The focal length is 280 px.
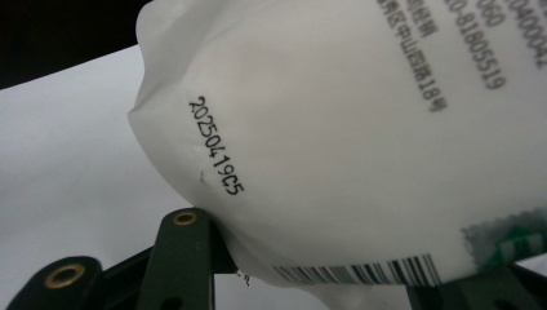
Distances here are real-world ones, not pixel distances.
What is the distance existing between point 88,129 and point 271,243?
0.771 ft

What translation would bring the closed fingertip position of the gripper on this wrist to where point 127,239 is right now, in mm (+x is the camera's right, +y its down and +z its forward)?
(-92, 42, 48)

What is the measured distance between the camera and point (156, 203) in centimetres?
17.7

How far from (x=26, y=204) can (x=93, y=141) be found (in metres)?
0.06

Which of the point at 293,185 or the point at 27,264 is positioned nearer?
the point at 293,185

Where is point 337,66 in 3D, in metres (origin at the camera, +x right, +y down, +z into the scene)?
(0.013, -0.018, 0.058)

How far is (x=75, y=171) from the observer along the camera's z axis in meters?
0.20

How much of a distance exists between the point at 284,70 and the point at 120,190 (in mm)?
168

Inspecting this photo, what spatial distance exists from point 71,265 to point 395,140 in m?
0.08

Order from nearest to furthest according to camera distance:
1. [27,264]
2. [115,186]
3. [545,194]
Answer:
[545,194], [27,264], [115,186]

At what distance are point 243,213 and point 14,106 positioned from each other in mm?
333

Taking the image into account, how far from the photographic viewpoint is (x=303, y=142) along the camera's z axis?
0.205 ft

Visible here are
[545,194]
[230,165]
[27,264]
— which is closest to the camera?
[545,194]

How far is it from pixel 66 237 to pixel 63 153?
8.7 centimetres

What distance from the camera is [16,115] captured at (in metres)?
0.27

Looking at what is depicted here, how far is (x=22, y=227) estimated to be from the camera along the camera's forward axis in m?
0.17

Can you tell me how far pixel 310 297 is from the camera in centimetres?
13.1

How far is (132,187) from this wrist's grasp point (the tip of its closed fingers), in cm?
12.9

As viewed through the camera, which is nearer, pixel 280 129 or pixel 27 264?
pixel 280 129

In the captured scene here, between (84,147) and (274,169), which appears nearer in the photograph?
(274,169)

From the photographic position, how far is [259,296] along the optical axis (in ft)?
0.44

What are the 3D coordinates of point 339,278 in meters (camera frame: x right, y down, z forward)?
(0.016, 0.030, 0.068)

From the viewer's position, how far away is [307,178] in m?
0.06

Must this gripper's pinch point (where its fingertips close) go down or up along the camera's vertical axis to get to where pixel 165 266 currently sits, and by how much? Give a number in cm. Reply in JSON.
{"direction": "down", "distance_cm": 1.8}

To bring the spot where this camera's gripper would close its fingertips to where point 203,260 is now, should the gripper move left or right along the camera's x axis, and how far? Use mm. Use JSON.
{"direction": "left", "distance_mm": 25}

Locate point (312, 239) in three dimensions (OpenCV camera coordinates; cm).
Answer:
(0.9, 2.0, 6.6)

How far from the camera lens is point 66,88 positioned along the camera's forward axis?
0.981 feet
